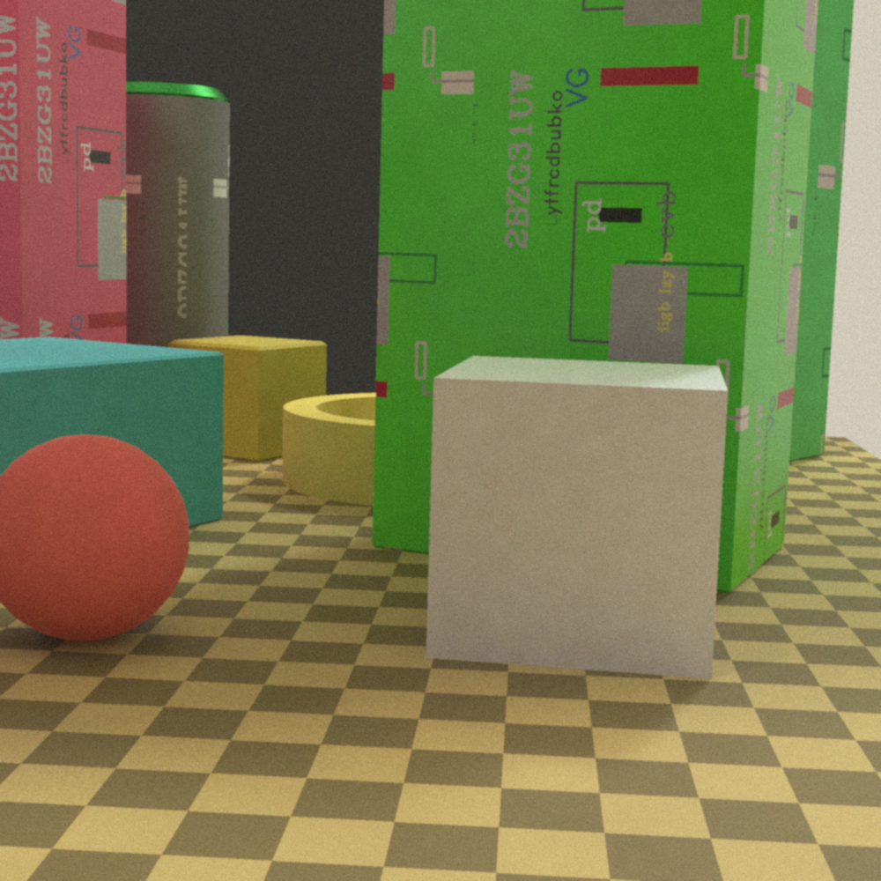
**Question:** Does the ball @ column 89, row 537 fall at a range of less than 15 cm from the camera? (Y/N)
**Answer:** N

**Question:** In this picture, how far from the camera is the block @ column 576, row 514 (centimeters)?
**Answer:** 26.8 cm

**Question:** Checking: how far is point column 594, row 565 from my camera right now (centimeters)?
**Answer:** 26.8 cm

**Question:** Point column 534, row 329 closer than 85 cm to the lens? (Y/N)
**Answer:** Y

